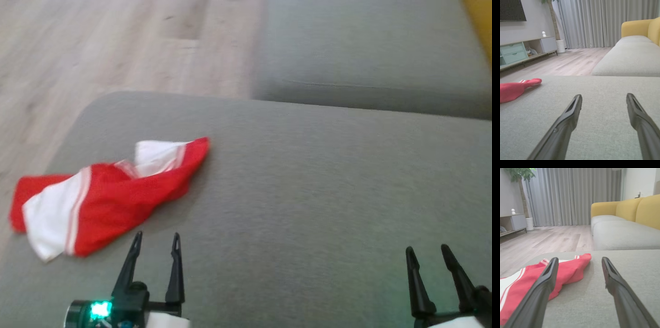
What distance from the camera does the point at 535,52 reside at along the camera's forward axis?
110.43 inches

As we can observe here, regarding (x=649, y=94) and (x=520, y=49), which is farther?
(x=520, y=49)

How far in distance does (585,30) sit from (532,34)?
1591mm

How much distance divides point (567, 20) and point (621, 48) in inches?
128.76

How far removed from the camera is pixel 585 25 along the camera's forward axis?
3650 millimetres

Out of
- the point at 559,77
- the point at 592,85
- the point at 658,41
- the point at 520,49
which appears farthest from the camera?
the point at 520,49

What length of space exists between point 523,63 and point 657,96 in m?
2.782

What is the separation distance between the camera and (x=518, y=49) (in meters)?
2.274

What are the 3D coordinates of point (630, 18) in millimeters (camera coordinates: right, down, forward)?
(1429, -1759, 3032)

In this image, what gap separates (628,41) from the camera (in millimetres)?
1527

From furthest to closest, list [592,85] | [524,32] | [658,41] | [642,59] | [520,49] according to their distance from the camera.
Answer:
[524,32]
[520,49]
[658,41]
[642,59]
[592,85]

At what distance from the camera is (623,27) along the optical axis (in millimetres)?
2511

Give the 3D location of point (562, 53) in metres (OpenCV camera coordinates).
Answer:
(-0.493, -0.775, 3.477)

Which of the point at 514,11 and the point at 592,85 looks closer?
the point at 592,85

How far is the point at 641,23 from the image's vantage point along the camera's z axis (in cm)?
225.4

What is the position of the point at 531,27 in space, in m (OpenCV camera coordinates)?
(-1.117, -1.219, 2.930)

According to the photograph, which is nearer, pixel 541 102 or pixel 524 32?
pixel 541 102

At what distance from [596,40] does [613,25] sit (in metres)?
0.697

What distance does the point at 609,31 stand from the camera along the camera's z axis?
133.83 inches

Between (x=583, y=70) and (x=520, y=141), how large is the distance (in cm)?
156.6

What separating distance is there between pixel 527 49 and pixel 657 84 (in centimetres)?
283.7

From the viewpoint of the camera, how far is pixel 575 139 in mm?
209

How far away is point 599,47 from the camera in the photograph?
3637 millimetres
